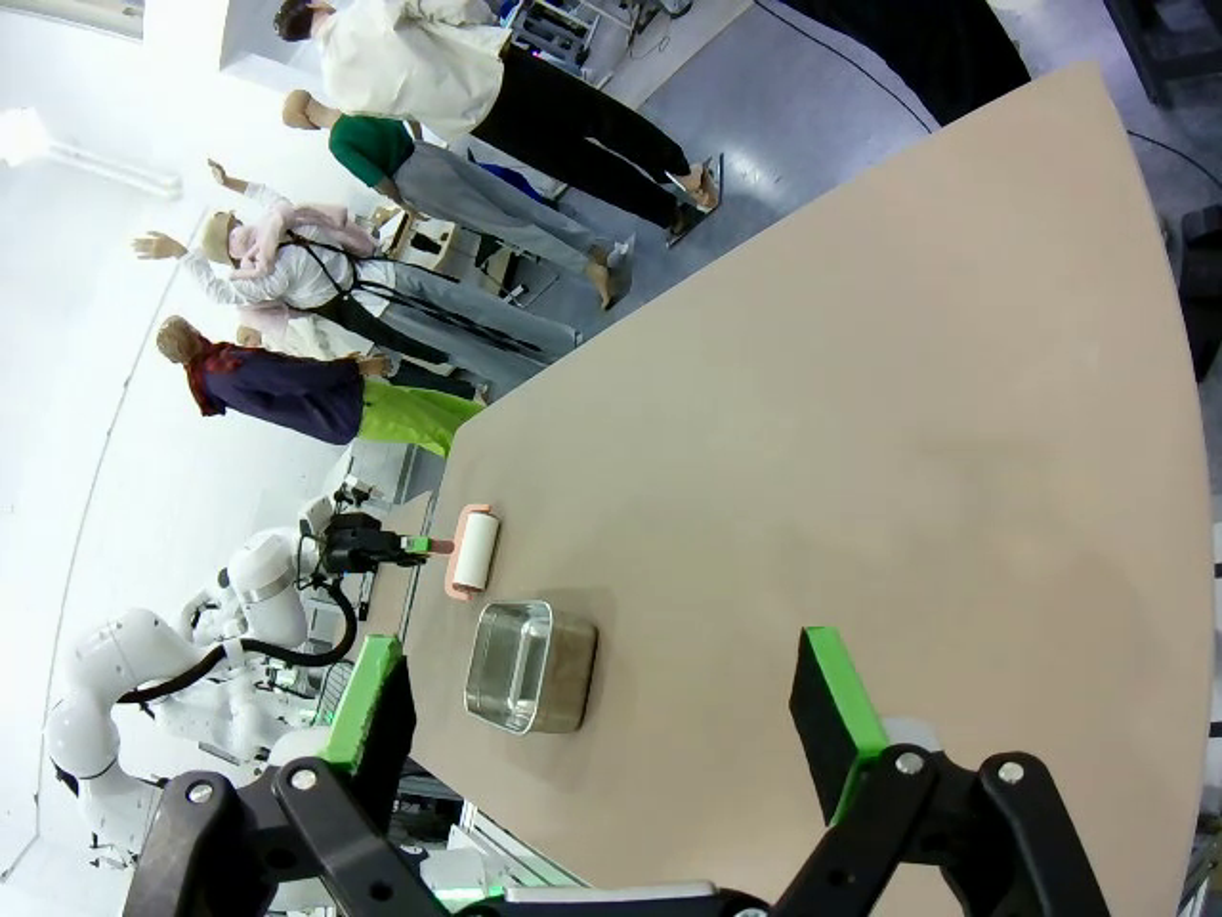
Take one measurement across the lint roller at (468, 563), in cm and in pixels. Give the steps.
Actual size ~ 13.7 cm
Opposite edges: (460, 599), (483, 504)
Size in the image = sqrt((483 - 460)**2 + (599 - 504)**2) = 98 px
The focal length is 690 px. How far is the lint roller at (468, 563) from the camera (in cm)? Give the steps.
Distance = focal length * actual size / size in the image = 690 * 13.7 / 98 = 96.5 cm
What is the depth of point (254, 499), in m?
3.38
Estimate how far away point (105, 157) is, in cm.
294.0
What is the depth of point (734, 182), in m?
2.36
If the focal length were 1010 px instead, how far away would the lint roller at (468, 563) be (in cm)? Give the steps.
Distance = focal length * actual size / size in the image = 1010 * 13.7 / 98 = 141.2 cm
